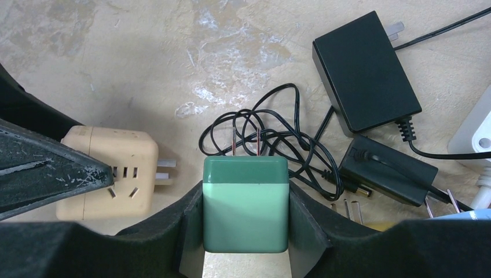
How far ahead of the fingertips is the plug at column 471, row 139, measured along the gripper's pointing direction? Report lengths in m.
0.017 m
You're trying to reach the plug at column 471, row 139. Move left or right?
right
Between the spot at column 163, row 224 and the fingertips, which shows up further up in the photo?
the fingertips
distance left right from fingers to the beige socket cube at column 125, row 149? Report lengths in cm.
7.5 cm to the left
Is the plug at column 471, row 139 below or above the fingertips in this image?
above
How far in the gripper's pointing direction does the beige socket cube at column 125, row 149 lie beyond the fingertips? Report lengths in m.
0.021 m
